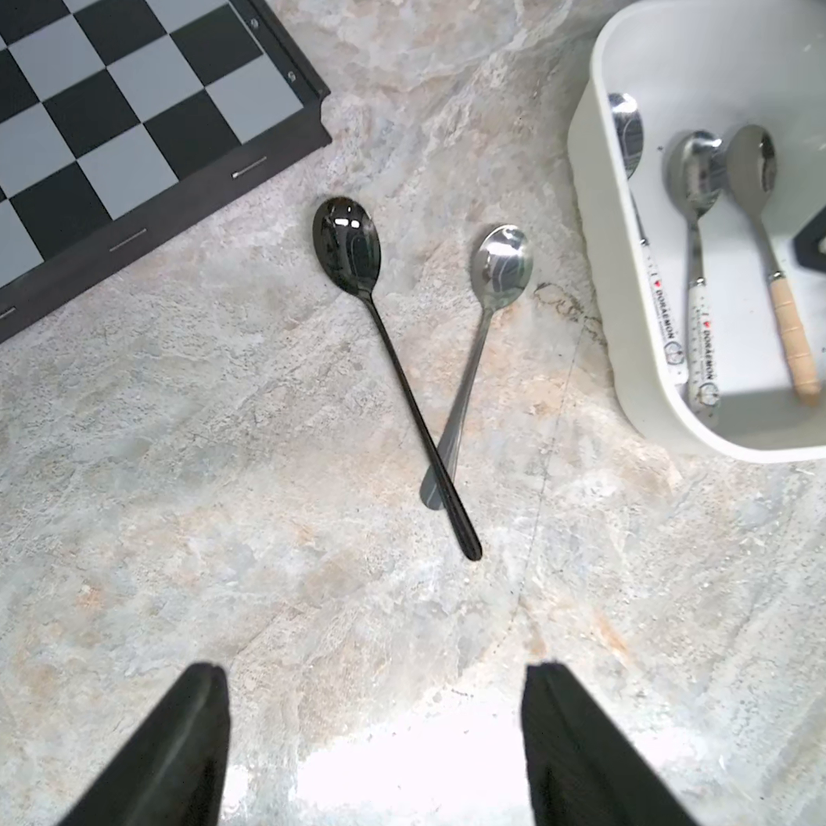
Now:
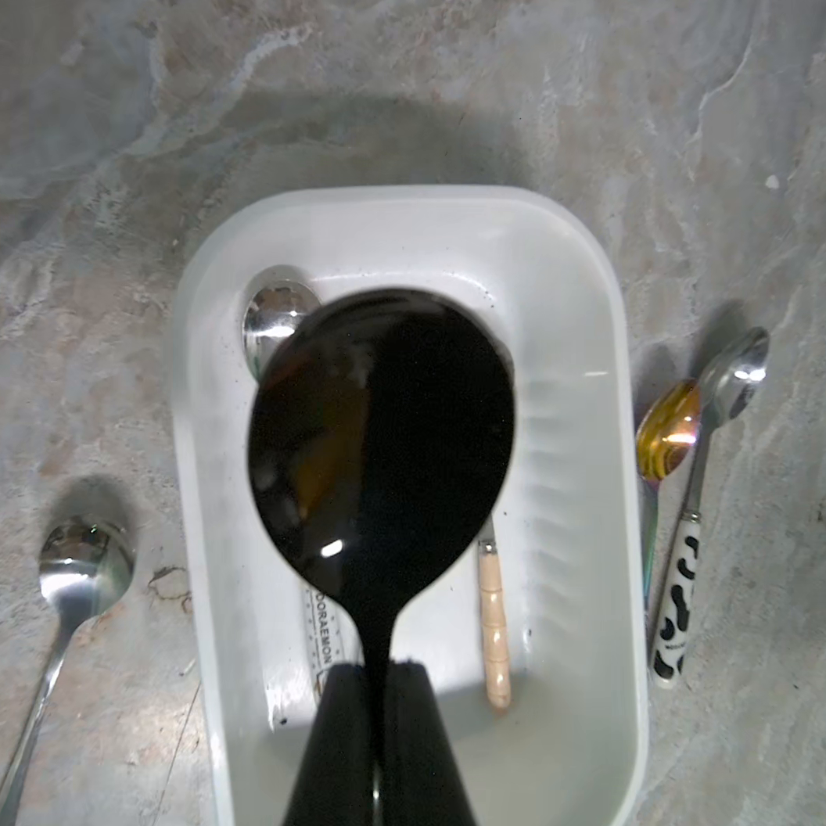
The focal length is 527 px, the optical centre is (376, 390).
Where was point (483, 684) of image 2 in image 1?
[789, 387]
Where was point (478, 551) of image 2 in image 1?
[767, 278]
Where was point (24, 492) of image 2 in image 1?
[458, 231]
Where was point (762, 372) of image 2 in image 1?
out of view
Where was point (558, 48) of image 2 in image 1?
out of view
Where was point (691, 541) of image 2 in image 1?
out of view
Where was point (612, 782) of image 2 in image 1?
out of view
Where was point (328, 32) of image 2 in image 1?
out of view
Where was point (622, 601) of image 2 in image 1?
out of view
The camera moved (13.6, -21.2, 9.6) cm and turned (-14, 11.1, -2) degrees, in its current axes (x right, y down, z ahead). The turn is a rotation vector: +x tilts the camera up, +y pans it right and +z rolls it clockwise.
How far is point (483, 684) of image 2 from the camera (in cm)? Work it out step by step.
Same point in image 1: (789, 387)
Lens distortion: small, but non-square pixels can throw off triangulation
Depth by eye ≈ 25.8 cm
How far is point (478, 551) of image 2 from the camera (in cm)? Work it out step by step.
Same point in image 1: (767, 278)
Lens distortion: small, but non-square pixels can throw off triangulation
Depth by eye ≈ 25.2 cm
